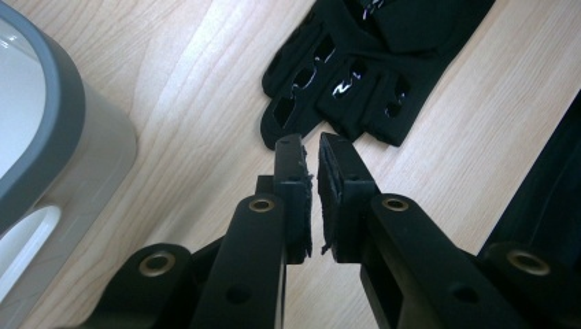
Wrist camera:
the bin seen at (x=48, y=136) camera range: 96 mm.
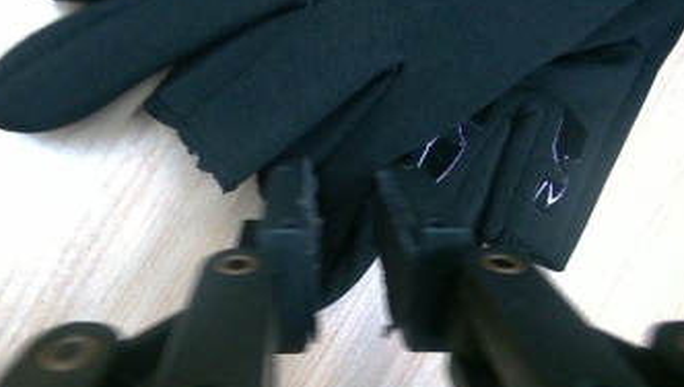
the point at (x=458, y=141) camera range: 121 mm.
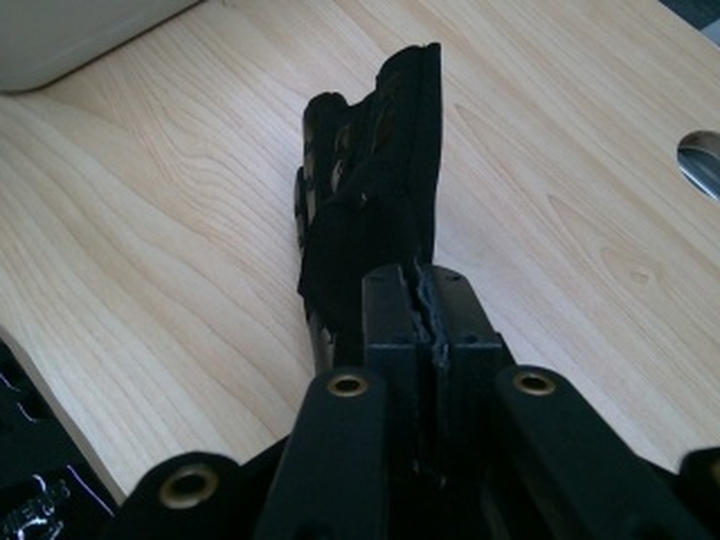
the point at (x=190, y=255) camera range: 237 mm.
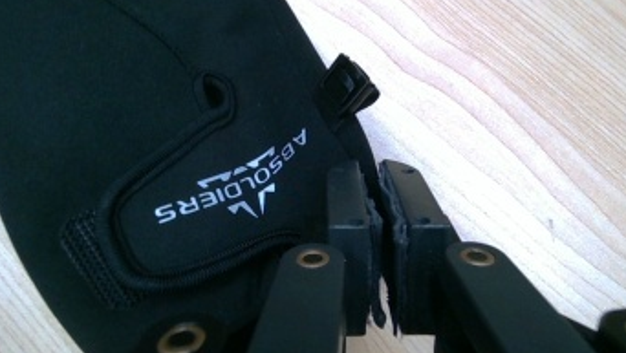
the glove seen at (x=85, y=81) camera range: 142 mm.
